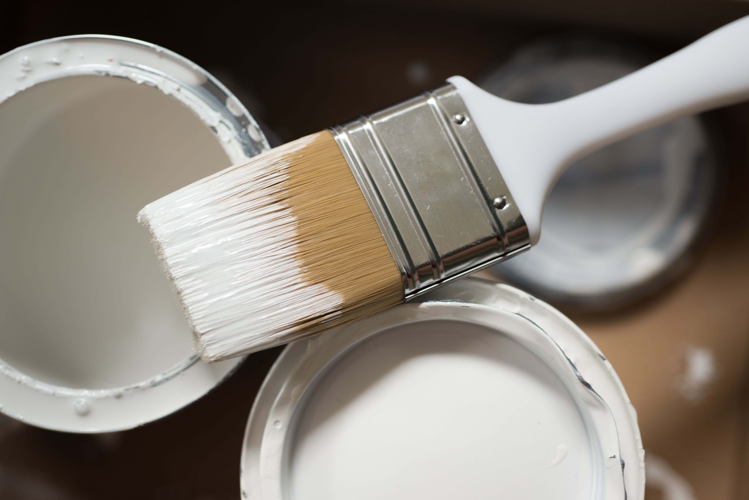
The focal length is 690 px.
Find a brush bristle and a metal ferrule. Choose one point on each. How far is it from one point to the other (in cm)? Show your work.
Brush bristle: pixel (272, 251), depth ≈ 18.3 cm
Metal ferrule: pixel (434, 189), depth ≈ 19.0 cm
Difference in the image plane ≈ 4.6 cm
Depth difference = 19.0 − 18.3 = 0.7 cm
Straight-line distance = √(difference in the image plane² + depth difference²) = √(4.6² + 0.7²) = 4.7 cm
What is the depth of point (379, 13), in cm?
27.4
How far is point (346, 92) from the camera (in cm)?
27.7
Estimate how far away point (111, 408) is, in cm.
20.3
